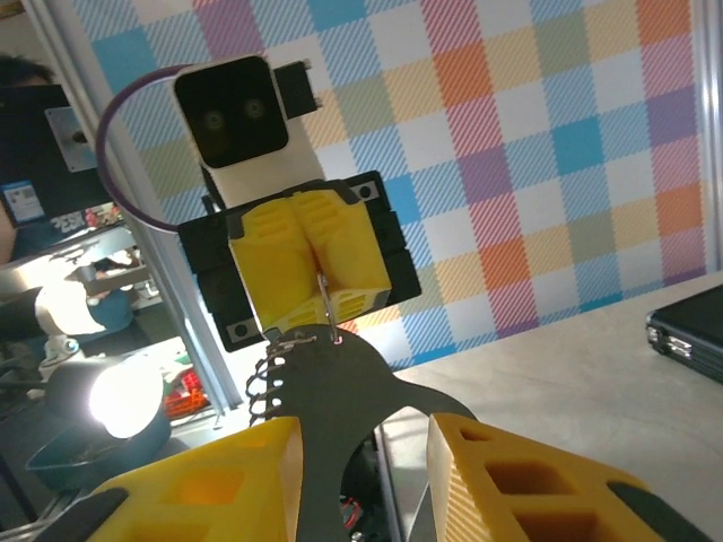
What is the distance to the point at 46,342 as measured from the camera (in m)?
1.17

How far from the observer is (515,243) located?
2.761 feet

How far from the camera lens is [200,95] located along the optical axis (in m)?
0.18

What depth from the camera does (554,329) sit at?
31.60 inches

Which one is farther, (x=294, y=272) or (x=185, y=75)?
(x=185, y=75)

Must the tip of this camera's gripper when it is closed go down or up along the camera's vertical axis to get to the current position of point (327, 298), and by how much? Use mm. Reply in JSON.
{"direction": "up", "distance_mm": 27}

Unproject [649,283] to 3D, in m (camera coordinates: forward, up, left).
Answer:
(0.885, -0.023, -0.589)

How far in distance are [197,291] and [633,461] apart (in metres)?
0.71

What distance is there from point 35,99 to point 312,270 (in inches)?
35.66

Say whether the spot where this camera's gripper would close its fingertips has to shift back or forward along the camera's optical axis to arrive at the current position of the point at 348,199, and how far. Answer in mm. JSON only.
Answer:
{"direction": "forward", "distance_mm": 75}

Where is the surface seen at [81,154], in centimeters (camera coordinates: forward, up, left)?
(84.3, 22.7, 52.6)

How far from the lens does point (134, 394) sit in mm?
708

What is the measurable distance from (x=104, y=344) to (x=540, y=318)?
48.00 inches

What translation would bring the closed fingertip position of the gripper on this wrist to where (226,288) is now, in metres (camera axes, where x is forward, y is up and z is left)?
(0.113, 0.028, 0.062)

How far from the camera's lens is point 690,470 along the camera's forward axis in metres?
0.47

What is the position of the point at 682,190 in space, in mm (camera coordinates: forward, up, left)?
(837, 157, -622)

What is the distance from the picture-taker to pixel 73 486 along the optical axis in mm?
758

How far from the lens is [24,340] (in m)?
1.02

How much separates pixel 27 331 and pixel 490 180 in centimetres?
106.6

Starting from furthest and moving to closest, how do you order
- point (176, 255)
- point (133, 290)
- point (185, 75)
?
point (133, 290) → point (176, 255) → point (185, 75)

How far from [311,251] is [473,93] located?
0.72 meters

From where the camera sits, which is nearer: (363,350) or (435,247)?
(363,350)

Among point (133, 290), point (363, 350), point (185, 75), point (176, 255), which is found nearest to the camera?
point (363, 350)

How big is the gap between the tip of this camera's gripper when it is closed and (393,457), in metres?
0.58

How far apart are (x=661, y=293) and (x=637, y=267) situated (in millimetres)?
81

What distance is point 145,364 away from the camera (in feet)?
2.40

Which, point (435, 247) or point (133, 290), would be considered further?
point (133, 290)
